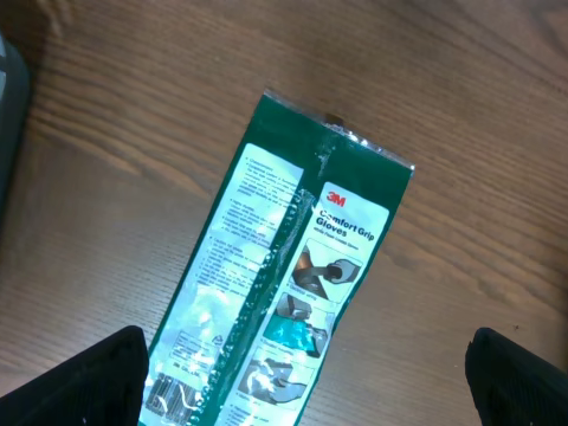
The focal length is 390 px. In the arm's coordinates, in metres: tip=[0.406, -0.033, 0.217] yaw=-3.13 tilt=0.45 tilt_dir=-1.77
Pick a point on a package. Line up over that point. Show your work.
Package: at (308, 199)
Going straight down, the gripper lands at: (276, 250)
Error right in the picture ≈ 0.024 m
Error up in the picture ≈ 0.041 m
Picture right, in the arm's axes = (cos(yaw), sin(yaw)) = (cos(-3.13), sin(-3.13)) = (-1.000, -0.012)
Picture up, in the arm's axes = (-sin(yaw), cos(yaw)) = (0.012, -1.000)
Move = error right * picture right + error up * picture up = 0.024 * (-1.000, -0.012) + 0.041 * (0.012, -1.000) = (-0.024, -0.041) m
Target = tip + move = (0.406, -0.033) + (-0.024, -0.041) = (0.382, -0.074) m
Distance to move = sqrt((-0.024)^2 + (-0.041)^2) = 0.048 m
Lined up before the move (within 0.02 m)? 0.048 >= 0.02, so no
